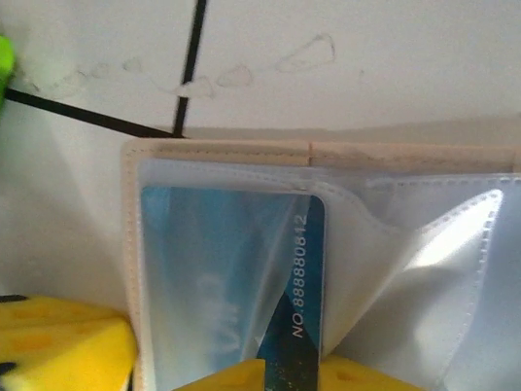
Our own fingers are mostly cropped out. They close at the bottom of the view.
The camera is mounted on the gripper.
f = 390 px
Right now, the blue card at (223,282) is 30 millimeters from the gripper tips.
